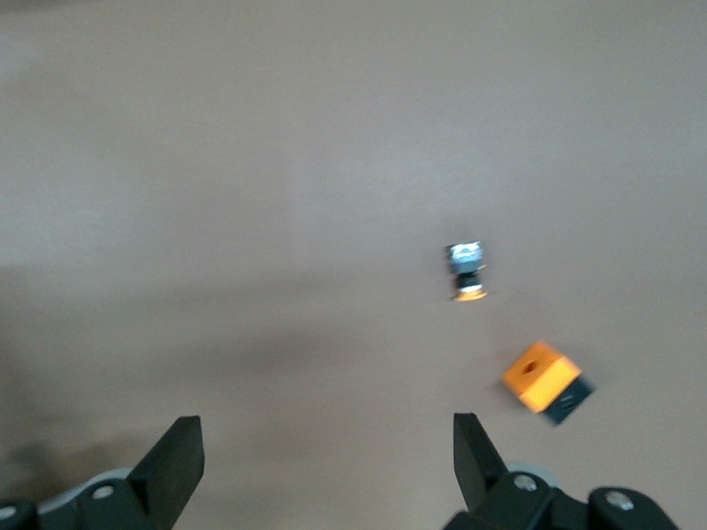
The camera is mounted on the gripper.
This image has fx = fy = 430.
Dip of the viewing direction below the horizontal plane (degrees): 83 deg
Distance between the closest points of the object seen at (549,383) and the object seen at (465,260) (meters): 0.102 m
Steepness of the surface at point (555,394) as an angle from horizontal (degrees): 5 deg
